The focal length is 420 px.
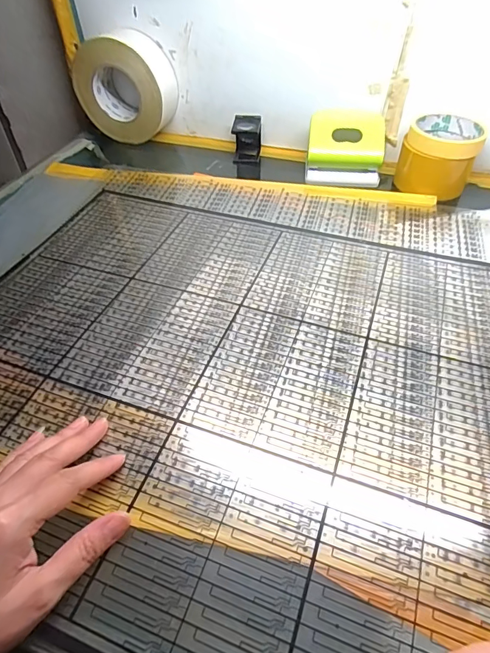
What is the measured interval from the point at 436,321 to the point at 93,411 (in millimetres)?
312

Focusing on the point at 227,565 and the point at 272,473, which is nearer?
the point at 227,565

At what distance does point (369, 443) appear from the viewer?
1.017 feet

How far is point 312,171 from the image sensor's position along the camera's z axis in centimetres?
58.2

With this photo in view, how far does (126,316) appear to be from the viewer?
0.407 meters

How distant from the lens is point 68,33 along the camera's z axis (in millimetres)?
618

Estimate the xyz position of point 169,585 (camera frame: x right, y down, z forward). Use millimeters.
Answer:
(-45, 154, 251)

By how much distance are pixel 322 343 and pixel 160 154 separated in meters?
0.535

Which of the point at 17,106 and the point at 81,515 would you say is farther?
the point at 17,106

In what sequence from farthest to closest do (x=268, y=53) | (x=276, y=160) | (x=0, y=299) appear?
(x=276, y=160), (x=268, y=53), (x=0, y=299)

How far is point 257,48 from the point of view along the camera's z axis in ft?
1.920

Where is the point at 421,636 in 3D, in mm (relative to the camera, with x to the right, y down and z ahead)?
(97, 170, 232)

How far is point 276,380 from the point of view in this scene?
35.1 centimetres

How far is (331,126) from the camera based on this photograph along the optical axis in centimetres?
56.7

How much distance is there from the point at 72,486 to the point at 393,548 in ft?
0.660

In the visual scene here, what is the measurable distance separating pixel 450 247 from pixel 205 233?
0.280 metres

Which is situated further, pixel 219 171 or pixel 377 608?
pixel 219 171

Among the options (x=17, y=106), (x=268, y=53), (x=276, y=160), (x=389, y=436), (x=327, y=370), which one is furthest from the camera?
(x=17, y=106)

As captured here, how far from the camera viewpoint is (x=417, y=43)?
0.522 metres

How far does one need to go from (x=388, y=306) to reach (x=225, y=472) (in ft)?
0.743

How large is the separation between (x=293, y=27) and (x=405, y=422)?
529 mm

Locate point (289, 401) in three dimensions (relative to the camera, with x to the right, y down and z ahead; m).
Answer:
(0.035, 0.060, 0.336)

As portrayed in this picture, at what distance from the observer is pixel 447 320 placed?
39.7cm
